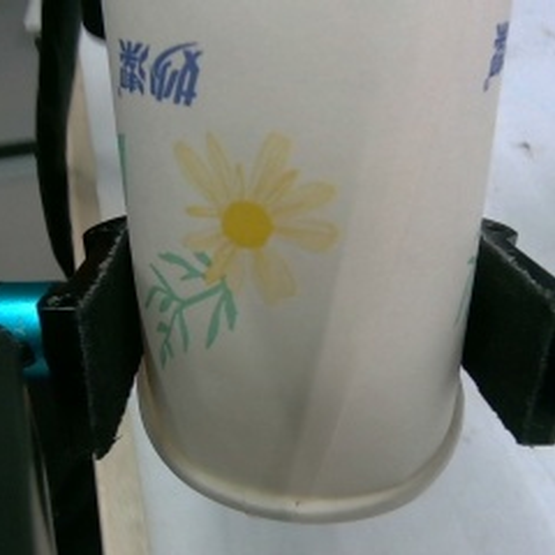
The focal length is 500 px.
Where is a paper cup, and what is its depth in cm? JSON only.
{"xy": [306, 109], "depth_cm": 6.4}
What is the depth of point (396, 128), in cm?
6.5
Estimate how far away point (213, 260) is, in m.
0.075
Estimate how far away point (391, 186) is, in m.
0.068
